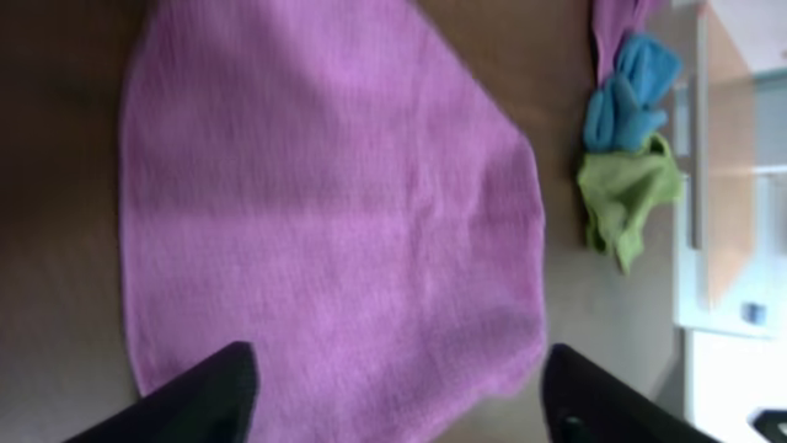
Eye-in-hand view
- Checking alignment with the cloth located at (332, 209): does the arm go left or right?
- left
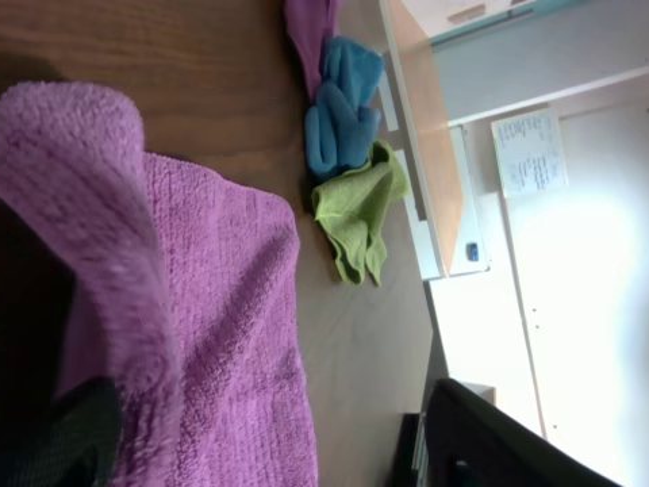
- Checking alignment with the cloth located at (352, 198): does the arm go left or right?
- right
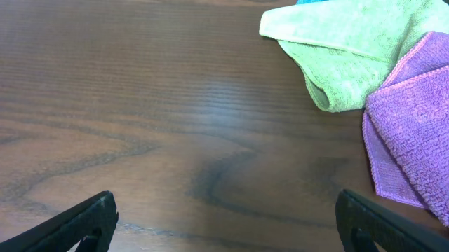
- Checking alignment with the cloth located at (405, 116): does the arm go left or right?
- right
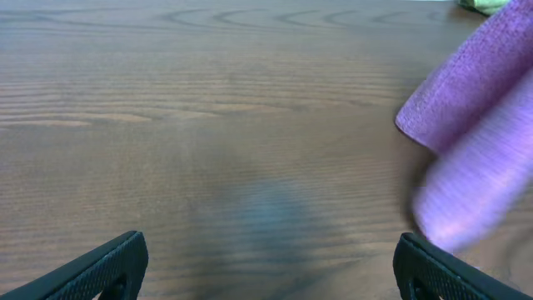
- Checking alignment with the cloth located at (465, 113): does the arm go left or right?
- right
